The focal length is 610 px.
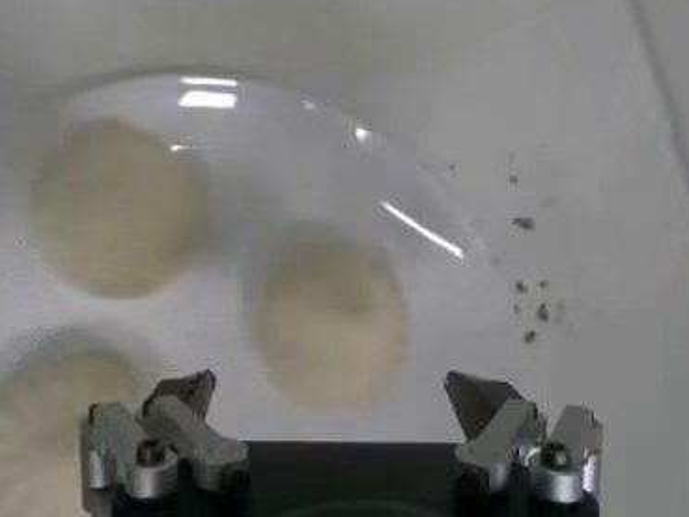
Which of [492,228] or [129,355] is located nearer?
[129,355]

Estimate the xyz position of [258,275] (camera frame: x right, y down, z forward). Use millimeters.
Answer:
(-46, 9, 319)

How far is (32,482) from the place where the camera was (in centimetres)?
26.3

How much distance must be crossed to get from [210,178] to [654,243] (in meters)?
0.296

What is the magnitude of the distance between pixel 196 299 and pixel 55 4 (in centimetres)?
18.0

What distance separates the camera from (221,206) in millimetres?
317

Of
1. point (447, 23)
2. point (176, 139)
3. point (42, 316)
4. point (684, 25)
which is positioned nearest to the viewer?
point (42, 316)

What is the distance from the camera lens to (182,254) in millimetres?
306

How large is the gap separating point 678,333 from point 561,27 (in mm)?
223

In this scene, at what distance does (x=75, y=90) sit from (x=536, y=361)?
300 millimetres

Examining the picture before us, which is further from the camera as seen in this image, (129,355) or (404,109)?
(404,109)

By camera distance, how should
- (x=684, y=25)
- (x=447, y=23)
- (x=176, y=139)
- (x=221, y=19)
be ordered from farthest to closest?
1. (x=684, y=25)
2. (x=447, y=23)
3. (x=221, y=19)
4. (x=176, y=139)

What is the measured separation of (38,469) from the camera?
264 mm

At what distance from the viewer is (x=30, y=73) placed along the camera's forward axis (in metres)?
0.305

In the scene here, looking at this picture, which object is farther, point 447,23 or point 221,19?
point 447,23

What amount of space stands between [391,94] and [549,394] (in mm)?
202

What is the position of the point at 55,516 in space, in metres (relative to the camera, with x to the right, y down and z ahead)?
(-0.128, 0.113, 0.263)

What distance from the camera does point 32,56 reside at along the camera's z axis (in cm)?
30.8

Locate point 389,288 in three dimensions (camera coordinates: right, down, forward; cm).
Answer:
(2.4, 1.6, 34.2)

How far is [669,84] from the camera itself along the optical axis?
45.9 centimetres

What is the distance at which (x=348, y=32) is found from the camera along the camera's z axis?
37.7 centimetres

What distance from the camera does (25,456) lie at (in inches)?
10.37

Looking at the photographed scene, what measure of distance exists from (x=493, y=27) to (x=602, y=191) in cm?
13.2
